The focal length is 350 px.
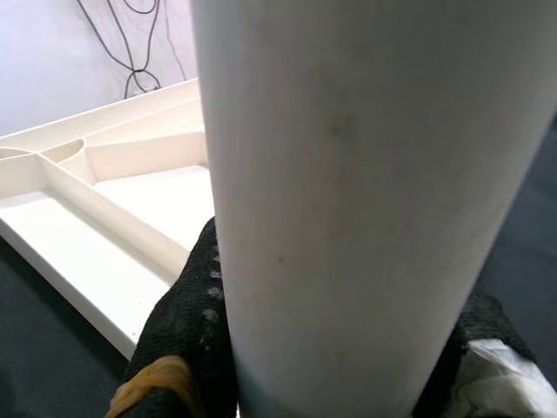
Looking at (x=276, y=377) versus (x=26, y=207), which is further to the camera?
(x=26, y=207)

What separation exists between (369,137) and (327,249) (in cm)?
1.7

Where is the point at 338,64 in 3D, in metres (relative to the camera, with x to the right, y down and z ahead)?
(0.006, -0.015, 0.038)

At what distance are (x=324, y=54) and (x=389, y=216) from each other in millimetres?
21

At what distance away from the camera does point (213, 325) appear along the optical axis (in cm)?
5.9

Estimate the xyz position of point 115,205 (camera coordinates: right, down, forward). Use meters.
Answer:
(-0.095, 0.001, 0.204)

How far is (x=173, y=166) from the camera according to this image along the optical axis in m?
0.311

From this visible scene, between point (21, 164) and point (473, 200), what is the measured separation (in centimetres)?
29.4

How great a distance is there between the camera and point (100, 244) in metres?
0.213

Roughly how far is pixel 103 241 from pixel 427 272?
210 mm

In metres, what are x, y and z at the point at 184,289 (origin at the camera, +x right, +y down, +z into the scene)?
(-0.017, 0.015, 0.063)

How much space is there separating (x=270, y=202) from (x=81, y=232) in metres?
0.213

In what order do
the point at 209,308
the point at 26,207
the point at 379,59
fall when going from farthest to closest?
the point at 26,207 → the point at 209,308 → the point at 379,59

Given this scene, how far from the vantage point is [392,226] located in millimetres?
46

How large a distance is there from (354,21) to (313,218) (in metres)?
0.024

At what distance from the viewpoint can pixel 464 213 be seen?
0.046 m

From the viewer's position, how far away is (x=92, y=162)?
0.281 metres

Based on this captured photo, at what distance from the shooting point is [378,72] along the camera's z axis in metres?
0.038

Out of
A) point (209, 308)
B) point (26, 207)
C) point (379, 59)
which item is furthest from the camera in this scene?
point (26, 207)

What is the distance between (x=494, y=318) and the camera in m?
0.061

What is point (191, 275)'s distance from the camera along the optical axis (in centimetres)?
6.6

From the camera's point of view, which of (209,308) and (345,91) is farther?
(209,308)
